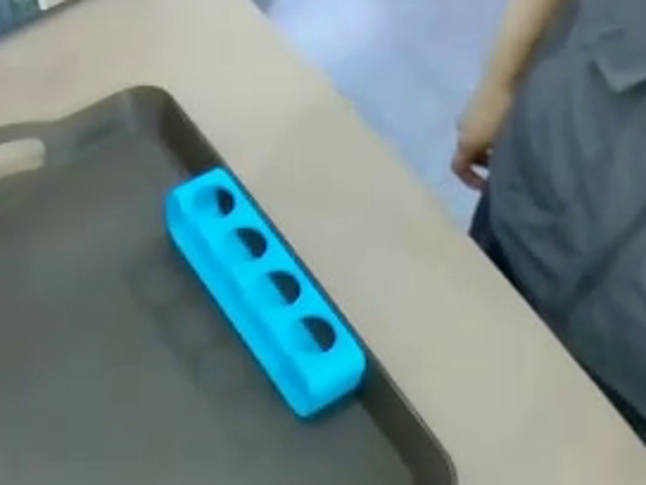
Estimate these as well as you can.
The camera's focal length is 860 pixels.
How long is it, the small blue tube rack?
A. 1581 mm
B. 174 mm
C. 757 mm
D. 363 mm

B

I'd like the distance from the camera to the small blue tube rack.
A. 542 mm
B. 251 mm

A

